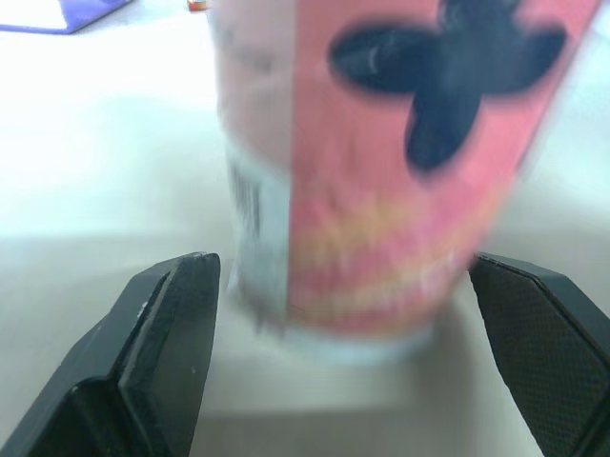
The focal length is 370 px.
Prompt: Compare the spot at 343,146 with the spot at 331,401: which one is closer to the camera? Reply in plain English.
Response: Checking the spot at 343,146 against the spot at 331,401, the one with less depth is the spot at 343,146.

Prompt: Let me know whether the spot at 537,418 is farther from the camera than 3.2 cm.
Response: yes

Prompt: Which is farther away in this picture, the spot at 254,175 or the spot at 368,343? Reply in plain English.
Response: As for the spot at 254,175 and the spot at 368,343, the farther away is the spot at 368,343.

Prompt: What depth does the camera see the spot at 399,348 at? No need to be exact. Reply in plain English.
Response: The estimated depth of the spot at 399,348 from the camera is 9 cm.

